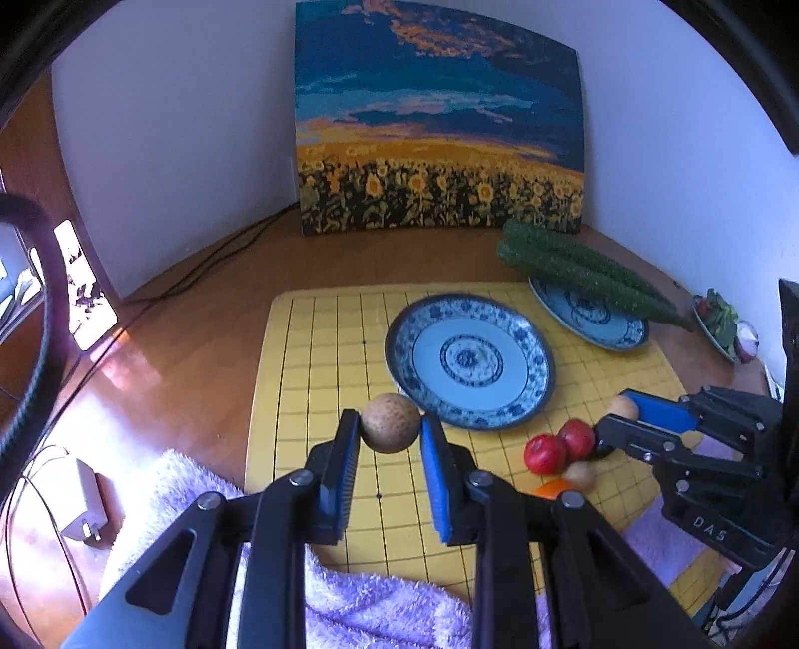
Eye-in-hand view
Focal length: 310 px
Prompt: Should the photographer's focus distance for the small round brown fruit near (389, 418) be set farther or nearer compared with that for the sunflower painting?
Response: Nearer.

Prompt: Suppose someone stood far beyond both objects, looking straight back toward the camera. Which would be farther from them, the small round brown fruit near (389, 418) or the sunflower painting?
Response: The small round brown fruit.

